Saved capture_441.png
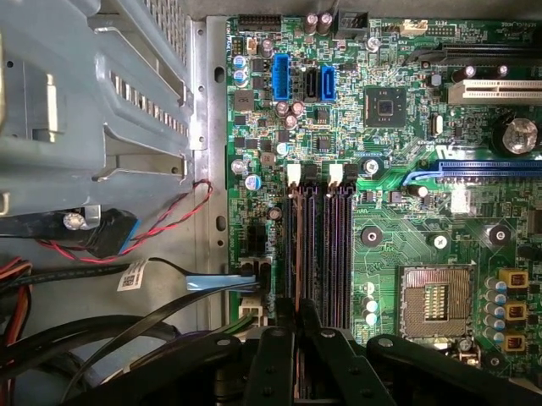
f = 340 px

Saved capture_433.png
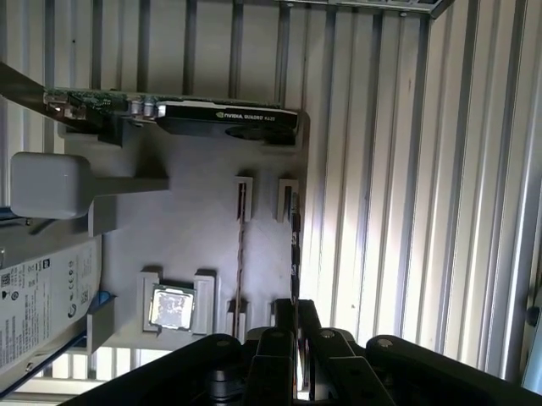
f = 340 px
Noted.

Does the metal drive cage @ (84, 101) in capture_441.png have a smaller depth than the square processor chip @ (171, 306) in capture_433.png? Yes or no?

yes

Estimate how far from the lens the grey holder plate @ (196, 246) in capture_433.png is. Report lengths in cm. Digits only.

28.6

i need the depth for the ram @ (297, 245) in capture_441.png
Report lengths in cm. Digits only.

17.5

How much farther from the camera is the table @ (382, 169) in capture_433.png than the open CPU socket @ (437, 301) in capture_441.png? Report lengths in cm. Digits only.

9.8

